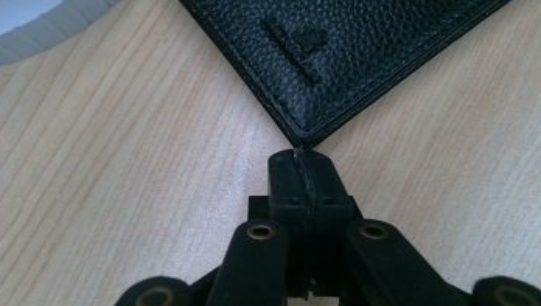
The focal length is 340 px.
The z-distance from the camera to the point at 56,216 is one hundred eighteen millimetres.
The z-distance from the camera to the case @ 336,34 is one hundred eleven millimetres.
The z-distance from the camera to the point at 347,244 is seventy-one millimetres.
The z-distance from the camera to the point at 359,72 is one hundred nine millimetres.
